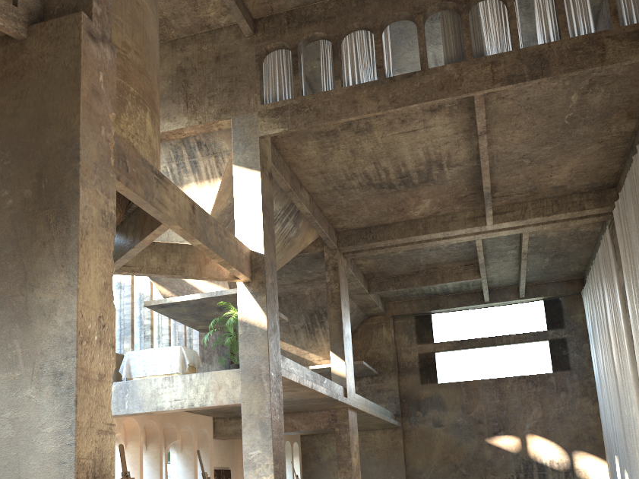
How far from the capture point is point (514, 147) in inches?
659

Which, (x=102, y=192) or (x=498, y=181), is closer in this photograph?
(x=102, y=192)

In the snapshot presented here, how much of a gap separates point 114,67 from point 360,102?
7083mm

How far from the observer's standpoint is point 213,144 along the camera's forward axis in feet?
50.2

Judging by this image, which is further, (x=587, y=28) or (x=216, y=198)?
(x=216, y=198)

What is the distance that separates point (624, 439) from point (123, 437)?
595 inches

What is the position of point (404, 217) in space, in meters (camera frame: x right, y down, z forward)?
(2.56, -0.62, 20.49)

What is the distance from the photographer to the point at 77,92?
6914 mm

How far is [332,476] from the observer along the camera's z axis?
2760cm

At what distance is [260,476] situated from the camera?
1198 centimetres

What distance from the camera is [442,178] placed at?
18114mm

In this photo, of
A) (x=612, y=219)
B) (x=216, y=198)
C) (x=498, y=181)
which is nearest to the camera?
(x=216, y=198)

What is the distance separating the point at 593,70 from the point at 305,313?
50.3 ft

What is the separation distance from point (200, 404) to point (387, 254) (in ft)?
38.2

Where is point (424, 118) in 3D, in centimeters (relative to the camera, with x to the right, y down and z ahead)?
(229, -260, 1525)

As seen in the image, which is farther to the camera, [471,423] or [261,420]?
[471,423]

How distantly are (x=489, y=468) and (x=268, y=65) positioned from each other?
18907 mm

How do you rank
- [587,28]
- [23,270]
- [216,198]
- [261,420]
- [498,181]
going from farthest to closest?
[498,181]
[216,198]
[587,28]
[261,420]
[23,270]

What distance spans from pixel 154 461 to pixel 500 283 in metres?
16.7

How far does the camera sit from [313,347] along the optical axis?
26.7 meters

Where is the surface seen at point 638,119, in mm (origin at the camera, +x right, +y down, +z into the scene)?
(7256, -2669, 15873)

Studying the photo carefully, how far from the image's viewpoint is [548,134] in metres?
16.3

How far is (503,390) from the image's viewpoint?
2723cm
